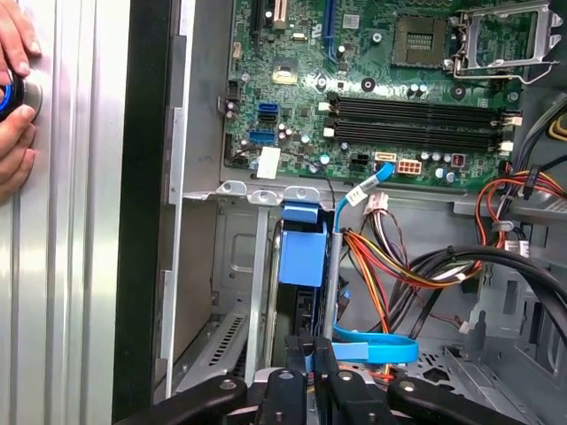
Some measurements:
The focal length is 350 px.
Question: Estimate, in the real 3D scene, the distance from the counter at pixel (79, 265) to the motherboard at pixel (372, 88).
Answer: Straight line: 32.9 centimetres.

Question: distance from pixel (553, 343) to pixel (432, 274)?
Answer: Close to 12.1 centimetres.

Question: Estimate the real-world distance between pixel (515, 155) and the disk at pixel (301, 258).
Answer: It's about 23.4 centimetres.

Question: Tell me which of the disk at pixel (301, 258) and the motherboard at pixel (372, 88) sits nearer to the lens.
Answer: the disk

